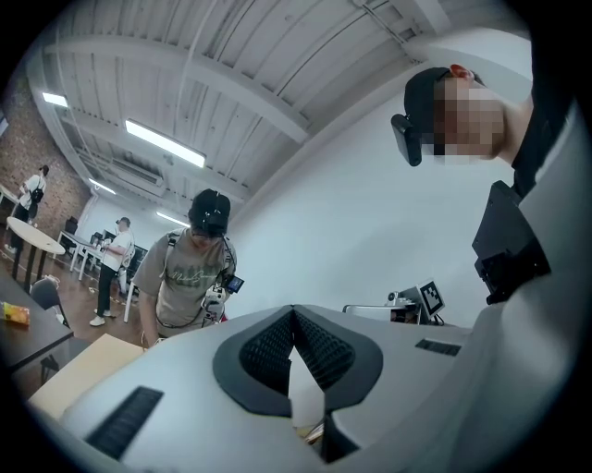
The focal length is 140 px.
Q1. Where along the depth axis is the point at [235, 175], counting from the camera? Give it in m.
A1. 2.463 m.

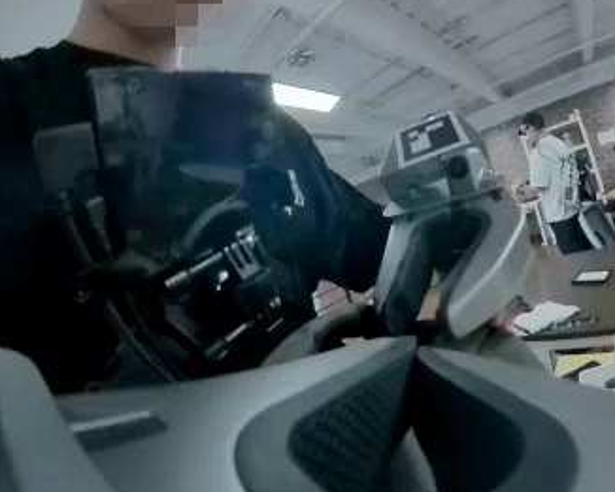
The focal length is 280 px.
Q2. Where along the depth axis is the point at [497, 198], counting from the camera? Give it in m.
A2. 0.147 m.

